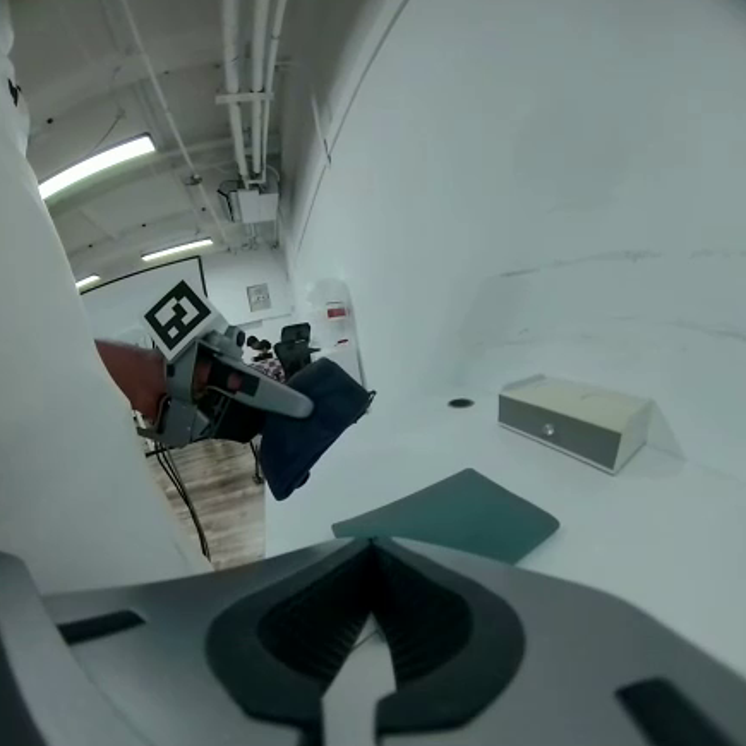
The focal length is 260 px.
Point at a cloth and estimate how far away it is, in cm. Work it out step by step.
Pixel: (307, 424)
Opposite edges: (263, 469), (346, 374)
Span in the image = sqrt((346 - 263)^2 + (469 - 374)^2) = 126 px
Physical span: about 13.2 cm
Depth = focal length * physical span / span in the image = 260 * 13.2 / 126 = 27.2 cm
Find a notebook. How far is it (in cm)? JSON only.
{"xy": [457, 511], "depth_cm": 28.4}
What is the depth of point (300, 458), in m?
0.244
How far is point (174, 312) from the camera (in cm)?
19.3
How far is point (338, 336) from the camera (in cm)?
155.1
